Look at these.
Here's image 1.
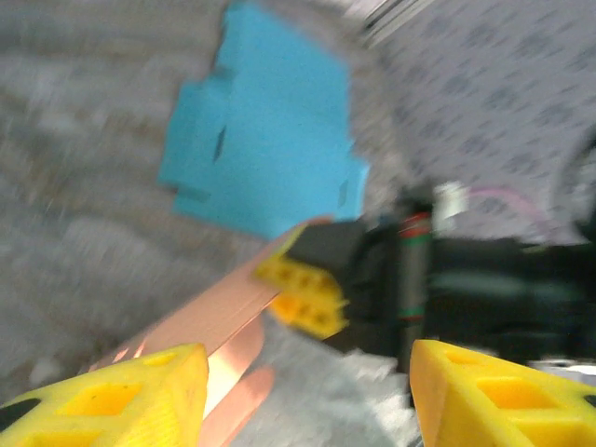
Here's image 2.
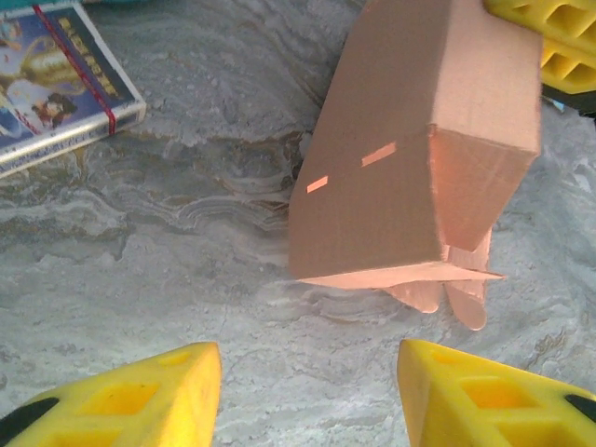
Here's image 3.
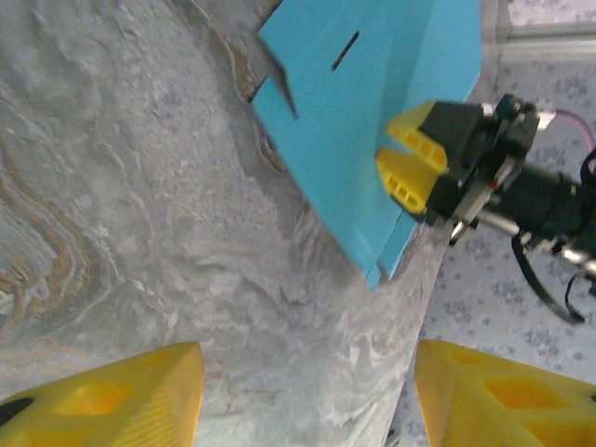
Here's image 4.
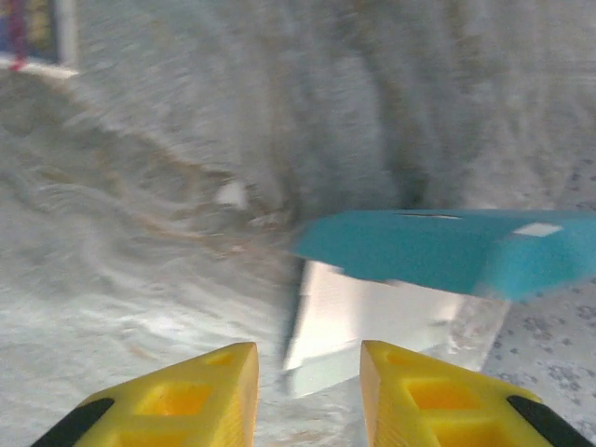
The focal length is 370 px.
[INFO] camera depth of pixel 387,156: 30.7 cm
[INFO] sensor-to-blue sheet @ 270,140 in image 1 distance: 46.4 cm
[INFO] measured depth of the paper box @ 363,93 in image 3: 28.4 cm
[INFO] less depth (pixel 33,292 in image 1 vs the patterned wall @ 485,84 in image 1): pixel 33,292 in image 1
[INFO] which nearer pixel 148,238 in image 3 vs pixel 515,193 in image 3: pixel 148,238 in image 3
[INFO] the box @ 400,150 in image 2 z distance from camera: 13.7 cm
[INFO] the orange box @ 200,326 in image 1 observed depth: 16.8 cm
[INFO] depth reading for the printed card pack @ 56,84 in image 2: 15.9 cm
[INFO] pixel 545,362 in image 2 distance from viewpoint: 30.8 cm
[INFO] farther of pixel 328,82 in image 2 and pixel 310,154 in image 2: pixel 328,82 in image 2
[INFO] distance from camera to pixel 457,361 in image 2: 7.6 cm
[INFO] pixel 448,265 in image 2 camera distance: 12.7 cm
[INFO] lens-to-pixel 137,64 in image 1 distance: 40.0 cm
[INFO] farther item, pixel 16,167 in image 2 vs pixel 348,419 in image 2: pixel 348,419 in image 2
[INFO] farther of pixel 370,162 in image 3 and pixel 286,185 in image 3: pixel 370,162 in image 3
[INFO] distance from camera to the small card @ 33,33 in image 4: 13.4 cm
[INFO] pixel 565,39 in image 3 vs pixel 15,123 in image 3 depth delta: 45.6 cm
